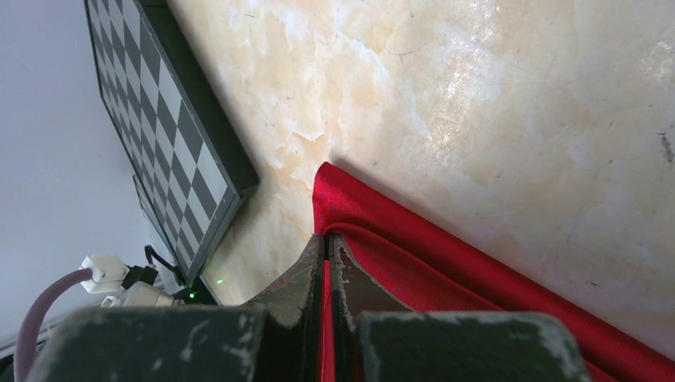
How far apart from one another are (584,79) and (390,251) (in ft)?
0.282

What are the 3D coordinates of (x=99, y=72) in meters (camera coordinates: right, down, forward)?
(-0.322, -0.162, 0.458)

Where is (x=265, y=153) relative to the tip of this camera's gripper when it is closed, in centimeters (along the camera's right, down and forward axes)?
(-4.1, -4.5, 6.5)

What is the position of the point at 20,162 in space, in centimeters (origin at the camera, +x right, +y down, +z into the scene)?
(-48.5, -4.7, 51.9)

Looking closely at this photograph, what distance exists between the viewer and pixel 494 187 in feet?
0.344

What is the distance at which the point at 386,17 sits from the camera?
0.375 feet

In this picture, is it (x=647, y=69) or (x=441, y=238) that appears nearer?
(x=647, y=69)

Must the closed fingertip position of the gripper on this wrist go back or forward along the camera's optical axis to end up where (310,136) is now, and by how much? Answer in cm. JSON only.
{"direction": "forward", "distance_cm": 2.2}

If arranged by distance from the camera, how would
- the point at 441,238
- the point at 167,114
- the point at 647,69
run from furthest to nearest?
the point at 167,114 > the point at 441,238 > the point at 647,69

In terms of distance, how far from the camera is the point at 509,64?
90 millimetres

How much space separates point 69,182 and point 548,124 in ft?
2.328

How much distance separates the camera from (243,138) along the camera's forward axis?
229 millimetres

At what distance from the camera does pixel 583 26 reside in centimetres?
7.6

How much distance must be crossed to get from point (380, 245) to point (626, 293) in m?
0.079

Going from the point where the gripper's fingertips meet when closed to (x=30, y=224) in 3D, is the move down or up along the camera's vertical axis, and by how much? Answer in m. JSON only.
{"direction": "down", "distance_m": 0.031}

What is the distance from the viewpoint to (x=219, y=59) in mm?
219

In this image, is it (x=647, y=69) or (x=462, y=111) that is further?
(x=462, y=111)

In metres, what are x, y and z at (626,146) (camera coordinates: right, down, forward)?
(0.066, -0.011, 0.077)

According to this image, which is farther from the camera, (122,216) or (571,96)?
(122,216)

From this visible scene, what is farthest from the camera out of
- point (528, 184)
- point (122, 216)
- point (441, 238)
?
point (122, 216)

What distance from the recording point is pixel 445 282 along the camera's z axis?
0.124m

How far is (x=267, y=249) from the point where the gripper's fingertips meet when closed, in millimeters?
125

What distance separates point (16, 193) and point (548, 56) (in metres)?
0.721

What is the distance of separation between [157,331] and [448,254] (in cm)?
10.7

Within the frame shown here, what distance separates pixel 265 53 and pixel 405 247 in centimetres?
12.0

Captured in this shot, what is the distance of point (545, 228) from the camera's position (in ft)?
0.319

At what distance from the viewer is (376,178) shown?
0.144 m
